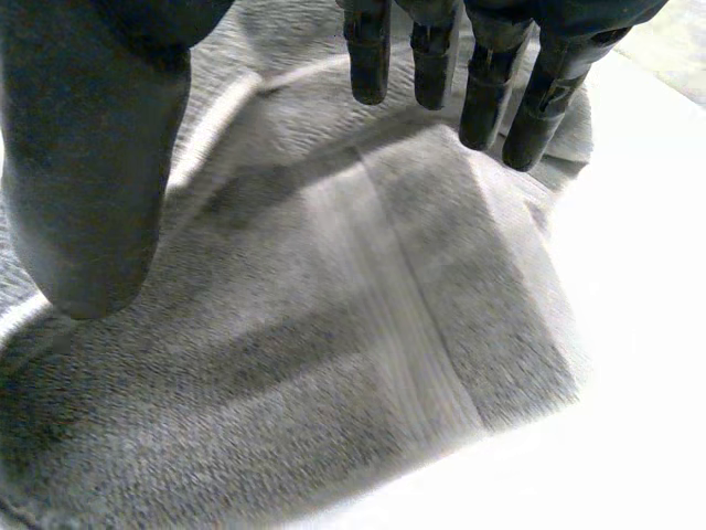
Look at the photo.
Tell me the distance from the viewpoint to the spot at (685, 131).
Around 501 millimetres.

Is the spot at (680, 109) less than 1100 millimetres out from the lens? Return a boolean.
true

Report the point-to-point distance between the spot at (685, 131) and the spot at (681, 59).
Around 187 millimetres, point to point.

Report the depth value at the spot at (681, 59).
About 607 millimetres from the camera.

Depth estimate for the spot at (681, 28), please.
Somewhere near 600 millimetres.

Relative to the camera, is the spot at (621, 106) farther off than the spot at (475, 140)? Return a boolean.
true

